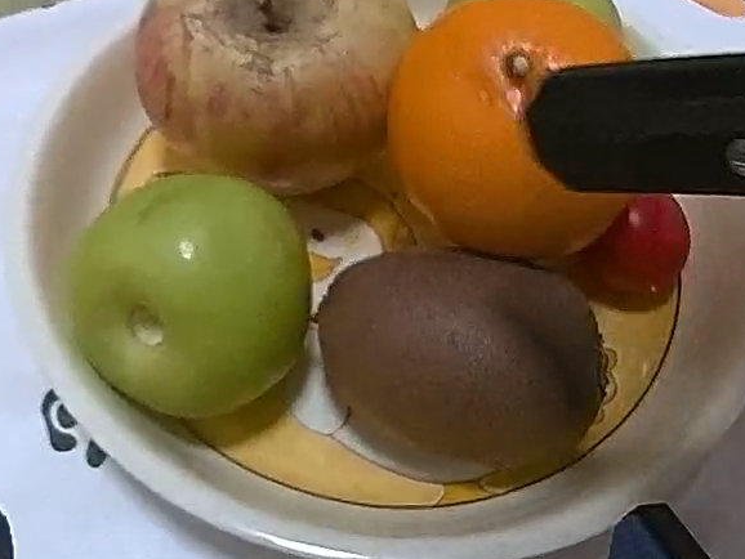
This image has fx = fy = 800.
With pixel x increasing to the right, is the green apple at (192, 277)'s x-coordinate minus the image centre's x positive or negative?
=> negative
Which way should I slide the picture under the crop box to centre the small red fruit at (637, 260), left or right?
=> left
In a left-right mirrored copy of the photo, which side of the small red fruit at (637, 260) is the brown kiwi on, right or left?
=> right
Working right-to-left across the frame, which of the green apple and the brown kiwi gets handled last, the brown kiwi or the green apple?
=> the green apple
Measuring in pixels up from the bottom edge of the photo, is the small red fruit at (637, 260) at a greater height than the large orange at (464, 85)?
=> no
